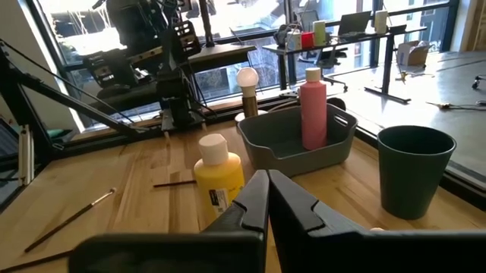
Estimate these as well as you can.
How much lateral travel brings the tool tip in line with the pink bottle at pixel <313, 91>, in m? Tell me briefly.
Answer:
Best guess: 0.111m right.
is the gripper right of the yellow bottle at pixel <218, 170>
Write 1 for yes and 0 for no.
Answer:
1
After a 0.05m push forward along its pointing axis, is the end effector still shy of the yellow bottle at pixel <218, 170>? Write 1 for yes and 0 for no.
Answer:
1
how far do I still have to push forward to be even with the pink bottle at pixel <313, 91>
Use m. Tell me briefly.
Answer:
0.365m from the fingertips.
